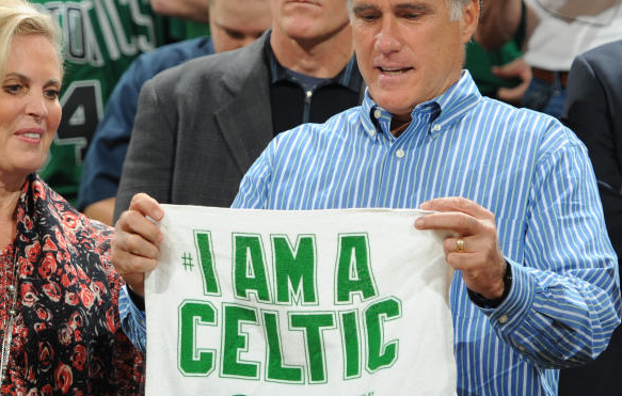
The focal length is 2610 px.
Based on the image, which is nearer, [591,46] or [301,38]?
[301,38]

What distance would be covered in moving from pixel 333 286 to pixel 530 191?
486 millimetres

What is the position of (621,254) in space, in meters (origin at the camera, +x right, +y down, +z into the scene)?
(0.88, 0.16, 7.36)

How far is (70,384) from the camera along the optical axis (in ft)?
20.0

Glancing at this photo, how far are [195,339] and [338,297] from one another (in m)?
0.32

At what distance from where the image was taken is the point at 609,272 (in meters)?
5.29

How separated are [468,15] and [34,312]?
4.03ft

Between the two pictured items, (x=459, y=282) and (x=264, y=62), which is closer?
(x=459, y=282)

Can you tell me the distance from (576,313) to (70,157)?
16.3 feet

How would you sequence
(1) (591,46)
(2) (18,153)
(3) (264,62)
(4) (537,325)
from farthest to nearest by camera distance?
(1) (591,46), (3) (264,62), (2) (18,153), (4) (537,325)

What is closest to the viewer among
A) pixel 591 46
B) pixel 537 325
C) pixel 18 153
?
pixel 537 325

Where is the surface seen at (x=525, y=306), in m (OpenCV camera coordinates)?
(0.41, 0.21, 4.97)

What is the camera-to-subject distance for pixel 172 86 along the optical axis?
757 centimetres

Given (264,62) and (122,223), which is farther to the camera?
(264,62)

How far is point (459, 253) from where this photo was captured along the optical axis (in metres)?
4.93

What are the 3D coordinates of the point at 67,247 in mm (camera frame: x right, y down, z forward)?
(-595, 120, 6377)

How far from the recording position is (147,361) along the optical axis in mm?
5397

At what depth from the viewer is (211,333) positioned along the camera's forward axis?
5395mm

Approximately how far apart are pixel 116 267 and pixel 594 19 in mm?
4078

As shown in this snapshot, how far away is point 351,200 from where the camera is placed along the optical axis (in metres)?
5.72

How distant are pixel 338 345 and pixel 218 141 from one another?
2.14 meters

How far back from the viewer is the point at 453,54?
5831mm

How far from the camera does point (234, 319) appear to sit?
213 inches
